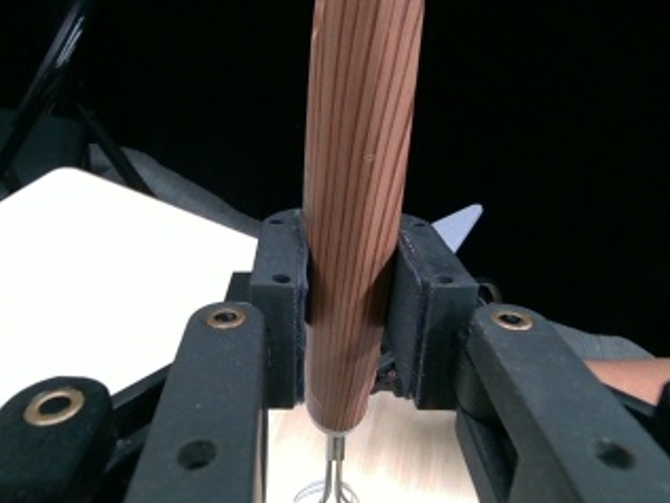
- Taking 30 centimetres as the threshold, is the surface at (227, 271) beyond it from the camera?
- yes
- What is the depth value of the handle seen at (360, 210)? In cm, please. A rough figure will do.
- It's 9 centimetres away.
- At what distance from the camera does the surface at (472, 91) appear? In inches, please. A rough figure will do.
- The camera is 44 inches from the surface at (472, 91).
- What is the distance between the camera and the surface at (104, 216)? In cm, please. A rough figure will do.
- 56 centimetres from the camera.
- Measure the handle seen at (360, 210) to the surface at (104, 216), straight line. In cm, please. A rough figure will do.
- Somewhere around 56 centimetres.
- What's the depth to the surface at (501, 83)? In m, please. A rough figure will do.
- 1.10 metres, roughly.
